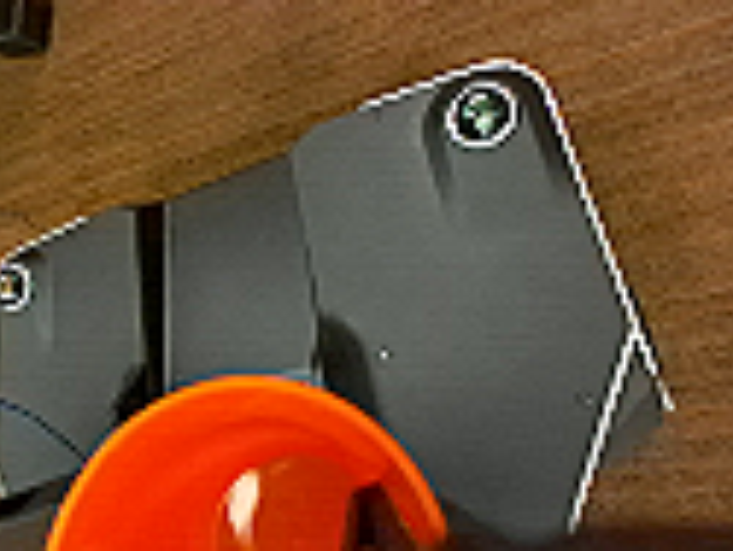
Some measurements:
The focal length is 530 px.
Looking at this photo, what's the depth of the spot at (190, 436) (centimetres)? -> about 14.4 centimetres
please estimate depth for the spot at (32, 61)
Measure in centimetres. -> about 90.4 centimetres
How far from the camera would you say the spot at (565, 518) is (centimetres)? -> about 36.6 centimetres
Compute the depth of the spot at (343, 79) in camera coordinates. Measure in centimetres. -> about 69.6 centimetres
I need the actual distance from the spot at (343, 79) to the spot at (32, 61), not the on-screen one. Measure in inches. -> about 24.5 inches
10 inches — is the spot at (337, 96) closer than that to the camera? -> no
